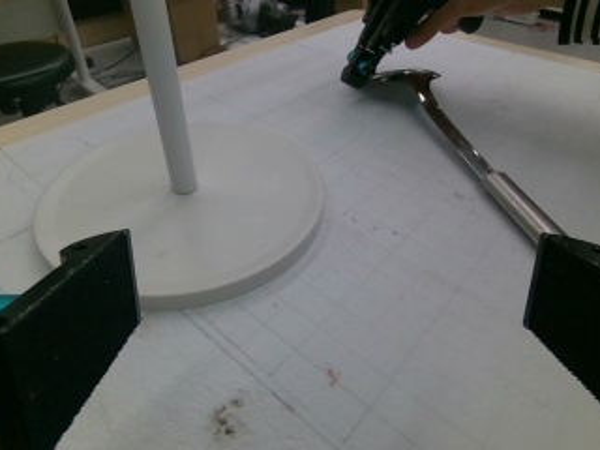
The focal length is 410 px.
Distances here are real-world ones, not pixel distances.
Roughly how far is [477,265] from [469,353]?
0.230ft

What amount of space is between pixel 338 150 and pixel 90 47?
98.19 inches

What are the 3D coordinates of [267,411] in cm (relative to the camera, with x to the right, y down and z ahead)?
(-1.6, 8.9, 19.4)

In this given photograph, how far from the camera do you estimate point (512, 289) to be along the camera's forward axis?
256mm

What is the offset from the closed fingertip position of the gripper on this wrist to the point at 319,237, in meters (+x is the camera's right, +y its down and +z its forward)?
(0.007, 0.001, 0.173)

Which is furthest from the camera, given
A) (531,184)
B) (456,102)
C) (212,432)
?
(456,102)

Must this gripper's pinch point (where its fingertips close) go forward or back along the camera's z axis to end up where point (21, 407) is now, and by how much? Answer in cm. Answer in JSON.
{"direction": "back", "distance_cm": 5.8}

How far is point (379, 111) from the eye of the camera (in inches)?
17.18

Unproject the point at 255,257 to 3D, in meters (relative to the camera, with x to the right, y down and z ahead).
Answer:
(-0.028, 0.021, 0.255)

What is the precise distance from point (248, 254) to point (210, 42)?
2.267 m

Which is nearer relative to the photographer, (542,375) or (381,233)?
(542,375)

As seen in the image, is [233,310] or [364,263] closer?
[233,310]

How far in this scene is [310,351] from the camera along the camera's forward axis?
21.9 cm

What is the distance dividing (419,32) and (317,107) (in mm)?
122

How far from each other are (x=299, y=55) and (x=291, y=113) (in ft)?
0.587

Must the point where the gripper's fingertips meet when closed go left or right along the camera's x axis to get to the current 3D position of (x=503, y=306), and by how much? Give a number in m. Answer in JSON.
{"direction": "right", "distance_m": 0.115}

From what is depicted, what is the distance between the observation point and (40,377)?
0.059 meters

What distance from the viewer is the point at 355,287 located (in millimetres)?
254

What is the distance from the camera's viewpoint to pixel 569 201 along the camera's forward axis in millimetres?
326

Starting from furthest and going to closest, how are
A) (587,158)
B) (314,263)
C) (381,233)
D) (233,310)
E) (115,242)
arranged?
(587,158), (381,233), (314,263), (233,310), (115,242)

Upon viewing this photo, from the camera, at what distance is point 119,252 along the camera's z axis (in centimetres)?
8.5

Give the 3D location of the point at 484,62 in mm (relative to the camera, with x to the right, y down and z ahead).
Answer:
(251, -221, 557)

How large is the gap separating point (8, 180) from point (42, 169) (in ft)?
0.087

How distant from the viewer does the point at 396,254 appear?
27.6 cm

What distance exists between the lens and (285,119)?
41.9cm

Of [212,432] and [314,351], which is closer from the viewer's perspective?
[212,432]

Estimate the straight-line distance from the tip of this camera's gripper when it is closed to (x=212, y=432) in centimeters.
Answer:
12.3
